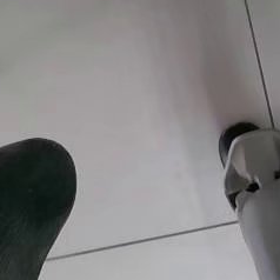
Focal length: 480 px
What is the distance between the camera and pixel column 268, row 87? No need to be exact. Around 24 in.
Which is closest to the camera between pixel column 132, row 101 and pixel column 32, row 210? Looks like pixel column 32, row 210.
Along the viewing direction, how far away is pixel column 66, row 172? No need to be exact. Looks like 4 in.
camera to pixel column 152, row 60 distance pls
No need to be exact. The camera is 24 in from pixel column 152, row 60.
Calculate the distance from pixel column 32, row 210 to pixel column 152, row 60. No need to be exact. Around 22 in, point to point.
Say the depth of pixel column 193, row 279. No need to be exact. Estimated at 26 in.
